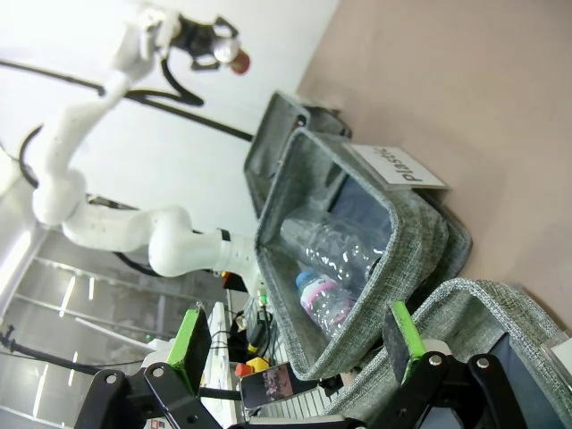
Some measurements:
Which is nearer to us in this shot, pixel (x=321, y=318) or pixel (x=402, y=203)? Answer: Pixel (x=402, y=203).
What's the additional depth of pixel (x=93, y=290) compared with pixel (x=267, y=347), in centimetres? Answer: ~215.8 centimeters.
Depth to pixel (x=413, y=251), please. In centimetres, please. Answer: ~25.5 centimeters.
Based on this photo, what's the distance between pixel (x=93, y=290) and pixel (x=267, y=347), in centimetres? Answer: ~300.8 centimeters.
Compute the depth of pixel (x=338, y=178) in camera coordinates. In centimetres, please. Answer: ~51.7 centimeters.
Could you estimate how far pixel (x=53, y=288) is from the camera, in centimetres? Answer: ~275.2 centimeters.
